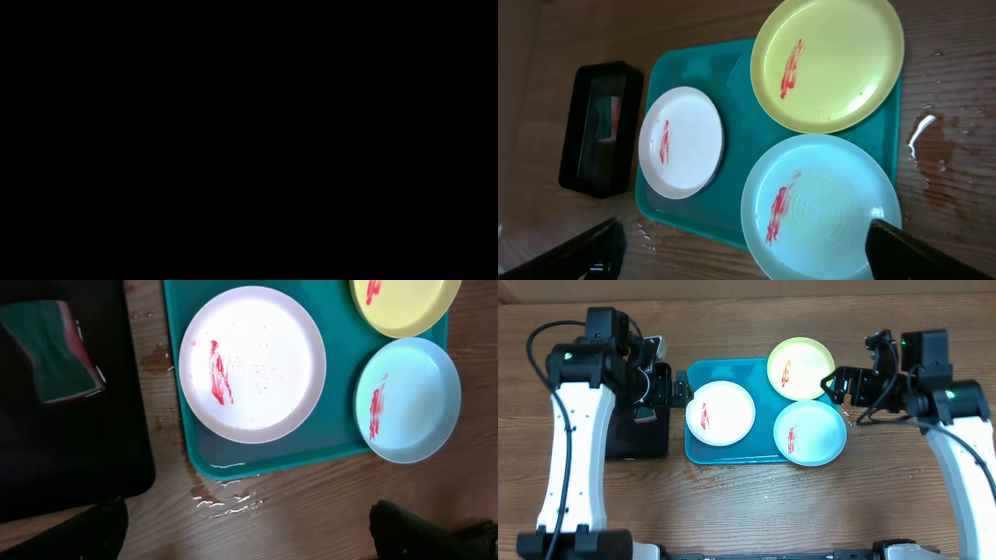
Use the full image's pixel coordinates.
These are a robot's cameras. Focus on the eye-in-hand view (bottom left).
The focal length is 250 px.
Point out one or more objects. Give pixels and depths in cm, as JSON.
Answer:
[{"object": "white plate", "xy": [252, 364], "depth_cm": 32.2}, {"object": "tray", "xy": [202, 455], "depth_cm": 32.6}, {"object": "green sponge", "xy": [53, 358], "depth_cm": 23.9}]

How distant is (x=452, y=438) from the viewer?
462 millimetres

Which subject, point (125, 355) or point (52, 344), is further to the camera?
point (125, 355)

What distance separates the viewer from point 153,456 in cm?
31.1

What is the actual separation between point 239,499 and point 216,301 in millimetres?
256

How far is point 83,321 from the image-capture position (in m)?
0.262

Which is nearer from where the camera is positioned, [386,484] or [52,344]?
[52,344]

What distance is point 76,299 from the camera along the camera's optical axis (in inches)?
10.11

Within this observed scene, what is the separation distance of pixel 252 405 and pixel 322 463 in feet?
0.484

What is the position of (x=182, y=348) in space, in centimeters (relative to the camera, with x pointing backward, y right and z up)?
(-27.7, -7.4, 7.9)

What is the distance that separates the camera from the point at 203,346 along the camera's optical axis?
0.295m

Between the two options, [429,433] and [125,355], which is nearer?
[125,355]

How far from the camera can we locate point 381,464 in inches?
16.63

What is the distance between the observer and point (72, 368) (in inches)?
9.73

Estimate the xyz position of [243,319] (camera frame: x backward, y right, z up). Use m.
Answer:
(-0.304, -0.008, 0.122)

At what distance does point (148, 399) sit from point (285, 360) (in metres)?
0.178

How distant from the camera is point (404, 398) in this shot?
0.396 metres

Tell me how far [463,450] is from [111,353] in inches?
24.07
